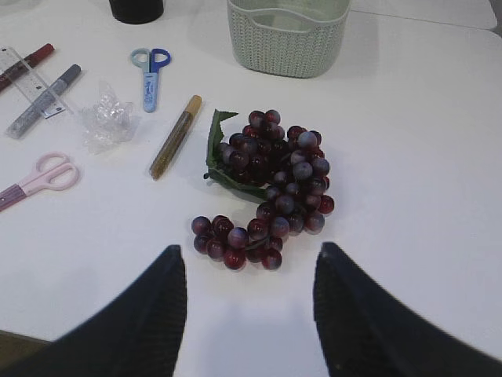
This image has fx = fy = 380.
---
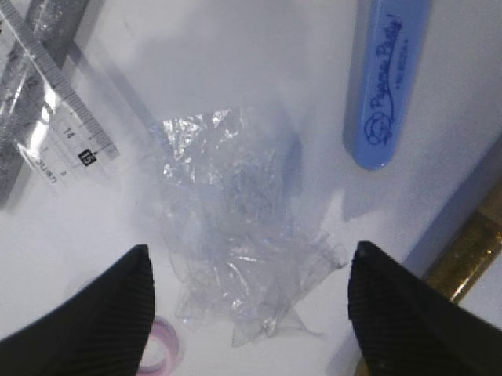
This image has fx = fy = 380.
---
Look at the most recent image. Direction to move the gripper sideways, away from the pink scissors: right.
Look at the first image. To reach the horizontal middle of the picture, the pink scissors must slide right.
